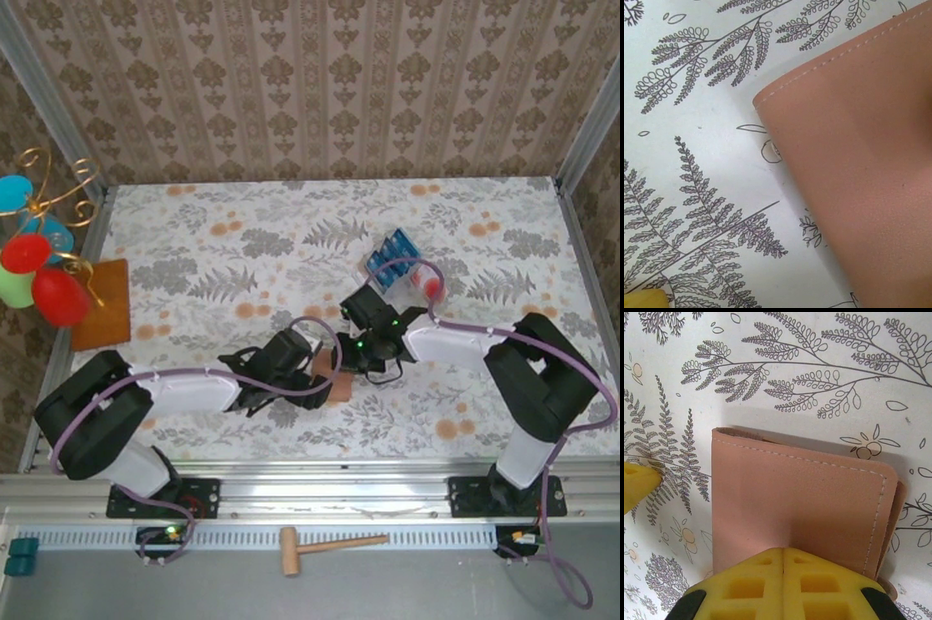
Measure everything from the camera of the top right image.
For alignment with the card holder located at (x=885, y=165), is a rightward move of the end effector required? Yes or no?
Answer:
yes
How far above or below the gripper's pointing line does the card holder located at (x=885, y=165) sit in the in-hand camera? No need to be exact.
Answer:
up 35 millimetres
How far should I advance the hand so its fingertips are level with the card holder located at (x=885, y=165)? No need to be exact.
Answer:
17 millimetres
